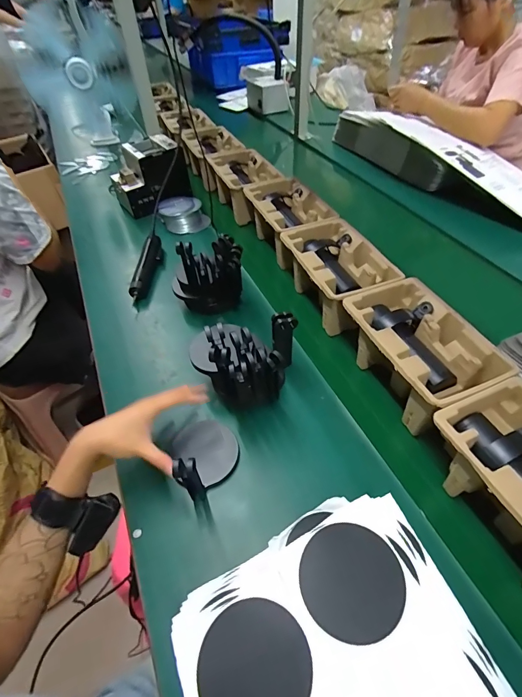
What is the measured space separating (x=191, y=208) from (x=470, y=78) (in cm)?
101.3

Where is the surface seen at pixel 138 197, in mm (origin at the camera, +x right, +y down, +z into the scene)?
(-323, -397, 957)

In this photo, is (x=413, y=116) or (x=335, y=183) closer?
(x=413, y=116)

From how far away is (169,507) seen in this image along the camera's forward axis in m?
0.499

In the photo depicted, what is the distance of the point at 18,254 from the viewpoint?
0.760m

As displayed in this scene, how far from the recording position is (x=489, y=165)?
100.2cm

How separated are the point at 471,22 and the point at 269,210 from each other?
0.884 metres

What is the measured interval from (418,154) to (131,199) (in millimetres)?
791

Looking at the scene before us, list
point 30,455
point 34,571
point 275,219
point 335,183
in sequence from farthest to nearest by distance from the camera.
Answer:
1. point 335,183
2. point 30,455
3. point 275,219
4. point 34,571

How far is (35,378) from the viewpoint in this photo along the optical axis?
93.2 centimetres

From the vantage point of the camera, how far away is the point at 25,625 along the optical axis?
388mm

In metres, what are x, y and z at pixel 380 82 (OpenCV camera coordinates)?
(0.615, -1.369, 1.871)

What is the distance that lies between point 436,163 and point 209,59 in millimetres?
1475

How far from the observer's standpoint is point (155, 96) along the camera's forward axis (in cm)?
146.8

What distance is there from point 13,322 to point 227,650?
84.5 cm

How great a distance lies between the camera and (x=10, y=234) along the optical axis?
0.746 m

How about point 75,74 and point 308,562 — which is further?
point 75,74

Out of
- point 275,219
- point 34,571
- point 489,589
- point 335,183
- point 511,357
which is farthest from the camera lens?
point 335,183

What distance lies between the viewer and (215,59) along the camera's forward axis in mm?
1810

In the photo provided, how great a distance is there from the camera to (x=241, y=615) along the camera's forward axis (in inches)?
13.00

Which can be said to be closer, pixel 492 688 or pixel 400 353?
pixel 492 688

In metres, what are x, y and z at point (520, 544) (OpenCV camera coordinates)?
(0.308, 0.233, 0.432)

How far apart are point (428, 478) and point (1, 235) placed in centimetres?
89.1
